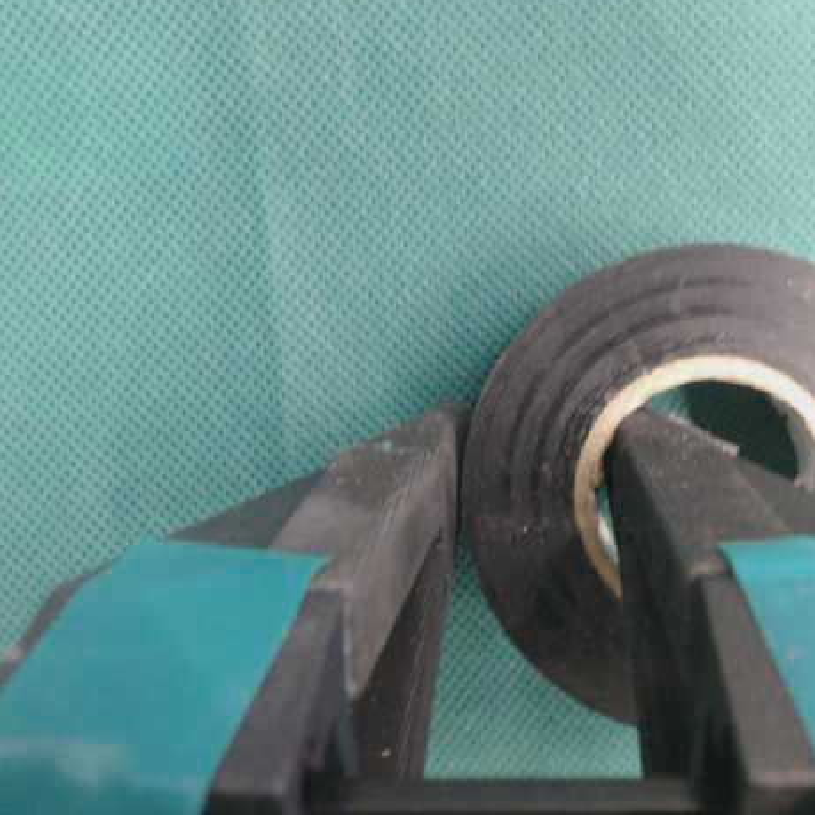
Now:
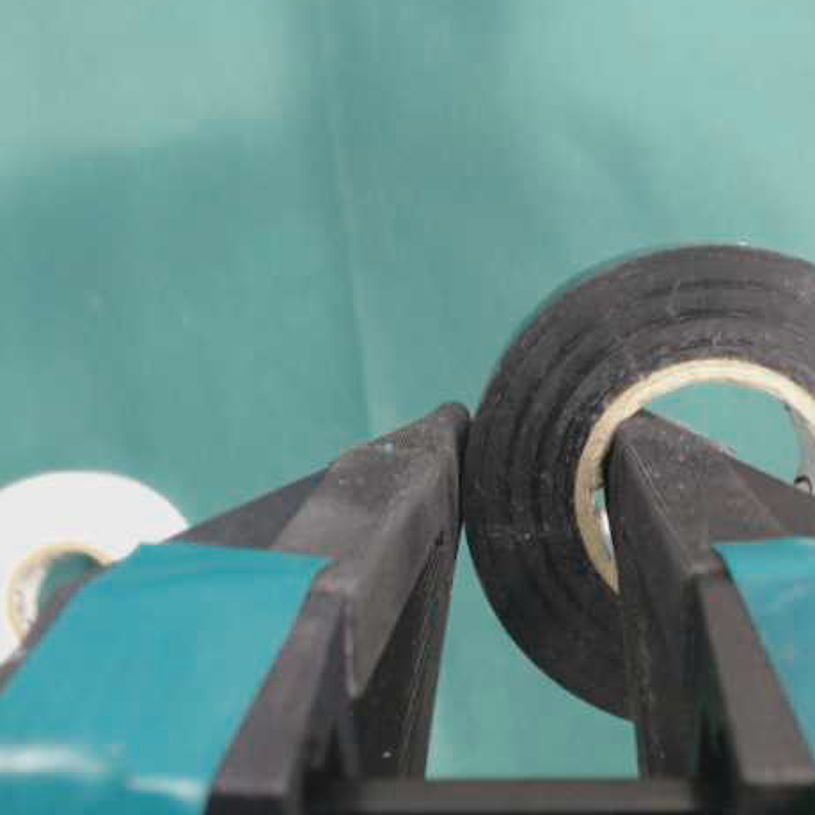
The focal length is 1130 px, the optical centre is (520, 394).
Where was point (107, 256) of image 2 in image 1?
out of view
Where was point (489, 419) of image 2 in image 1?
moved
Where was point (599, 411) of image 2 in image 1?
moved
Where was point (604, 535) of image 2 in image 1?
moved
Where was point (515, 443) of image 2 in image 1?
moved
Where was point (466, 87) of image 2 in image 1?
out of view
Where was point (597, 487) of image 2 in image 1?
moved
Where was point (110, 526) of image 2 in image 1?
out of view
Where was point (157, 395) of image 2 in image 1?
out of view
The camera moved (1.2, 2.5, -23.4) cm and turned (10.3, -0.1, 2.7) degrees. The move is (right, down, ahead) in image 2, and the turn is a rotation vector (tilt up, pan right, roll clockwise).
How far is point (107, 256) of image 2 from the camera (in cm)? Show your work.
Match in image 1: out of view, so can't triangulate
Depth: about 38.9 cm
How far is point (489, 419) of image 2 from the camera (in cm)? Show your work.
Match in image 1: it moved, so can't triangulate
Depth: about 14.3 cm
